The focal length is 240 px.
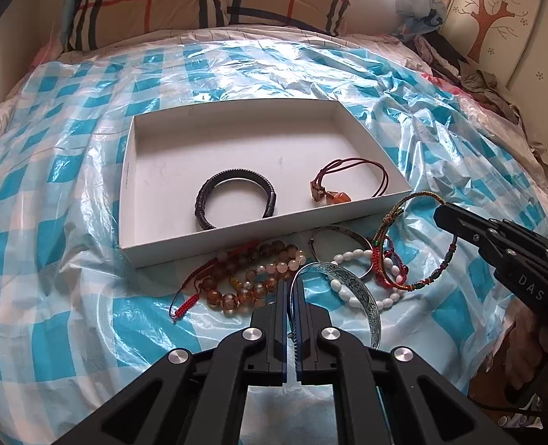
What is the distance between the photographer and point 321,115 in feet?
1.086

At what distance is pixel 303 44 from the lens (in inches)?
23.57

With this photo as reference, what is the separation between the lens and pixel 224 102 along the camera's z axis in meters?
0.268

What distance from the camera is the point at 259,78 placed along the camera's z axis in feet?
1.347

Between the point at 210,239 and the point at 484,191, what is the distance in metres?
0.472

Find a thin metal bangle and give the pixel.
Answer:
[336,238]

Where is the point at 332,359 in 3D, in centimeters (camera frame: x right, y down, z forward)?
(2.0, 4.7, 6.9)

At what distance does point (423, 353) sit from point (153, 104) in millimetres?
464

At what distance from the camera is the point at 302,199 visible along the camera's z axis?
243 mm

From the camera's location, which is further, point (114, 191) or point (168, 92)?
point (168, 92)

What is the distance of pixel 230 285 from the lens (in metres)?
0.177

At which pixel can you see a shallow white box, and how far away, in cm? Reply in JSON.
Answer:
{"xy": [132, 192], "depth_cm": 20.7}

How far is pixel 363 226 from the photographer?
0.235 meters

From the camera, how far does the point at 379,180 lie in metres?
0.283

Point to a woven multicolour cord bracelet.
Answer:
(421,241)

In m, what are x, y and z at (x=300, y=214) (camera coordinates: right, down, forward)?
(0.021, -0.006, 0.191)

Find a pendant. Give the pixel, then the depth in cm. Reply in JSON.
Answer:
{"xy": [348, 180], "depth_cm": 27.3}

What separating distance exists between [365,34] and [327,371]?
1454mm

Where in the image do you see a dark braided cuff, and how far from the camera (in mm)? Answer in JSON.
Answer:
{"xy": [235, 196], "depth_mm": 232}

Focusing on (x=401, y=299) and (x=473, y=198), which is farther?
(x=473, y=198)

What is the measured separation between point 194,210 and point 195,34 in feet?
2.448

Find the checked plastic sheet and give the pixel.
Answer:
(75, 215)

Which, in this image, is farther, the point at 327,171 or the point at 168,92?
the point at 168,92
